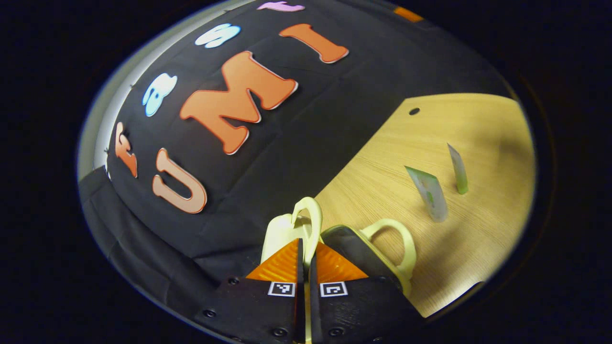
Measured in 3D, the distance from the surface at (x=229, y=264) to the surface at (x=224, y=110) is 81.1 centimeters.
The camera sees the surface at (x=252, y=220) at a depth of 54.1 centimeters.
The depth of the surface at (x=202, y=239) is 51.4 centimeters.
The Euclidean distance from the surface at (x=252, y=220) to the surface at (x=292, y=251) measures 49.3 centimeters.
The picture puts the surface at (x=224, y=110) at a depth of 36.9 centimeters.
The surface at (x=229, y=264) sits 59.1 centimeters from the camera.
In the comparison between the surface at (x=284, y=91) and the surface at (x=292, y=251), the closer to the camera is the surface at (x=292, y=251).
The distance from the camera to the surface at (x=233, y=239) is 55.4 centimeters.
